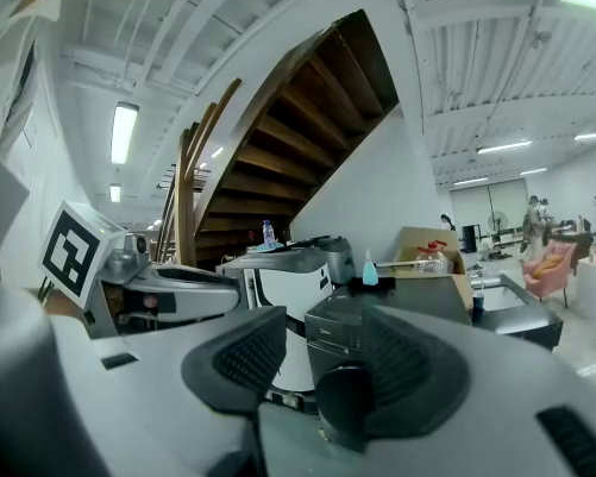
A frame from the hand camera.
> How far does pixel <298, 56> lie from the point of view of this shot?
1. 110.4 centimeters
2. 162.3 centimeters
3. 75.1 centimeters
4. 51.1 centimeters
3
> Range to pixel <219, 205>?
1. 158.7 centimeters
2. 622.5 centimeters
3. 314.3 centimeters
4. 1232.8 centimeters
1
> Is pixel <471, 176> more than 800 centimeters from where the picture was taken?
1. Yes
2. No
2
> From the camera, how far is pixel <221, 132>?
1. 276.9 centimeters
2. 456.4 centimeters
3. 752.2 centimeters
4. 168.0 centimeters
4
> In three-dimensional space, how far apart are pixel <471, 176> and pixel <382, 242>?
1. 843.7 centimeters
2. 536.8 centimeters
2
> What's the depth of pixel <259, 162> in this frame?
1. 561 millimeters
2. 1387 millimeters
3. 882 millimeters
2
